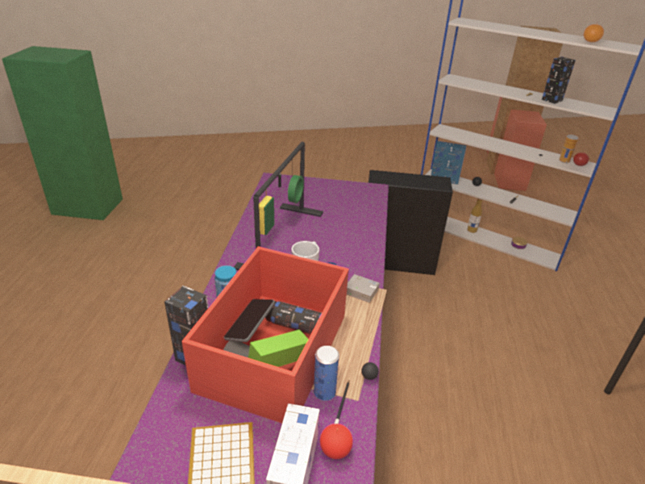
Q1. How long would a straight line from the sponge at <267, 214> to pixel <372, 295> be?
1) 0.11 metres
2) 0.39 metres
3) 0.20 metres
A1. 2

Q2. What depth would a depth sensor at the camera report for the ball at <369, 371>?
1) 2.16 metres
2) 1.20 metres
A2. 2

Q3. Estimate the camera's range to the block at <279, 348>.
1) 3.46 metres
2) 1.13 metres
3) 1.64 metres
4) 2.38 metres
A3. 2

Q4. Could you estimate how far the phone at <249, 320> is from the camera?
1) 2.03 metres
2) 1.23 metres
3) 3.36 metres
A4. 2

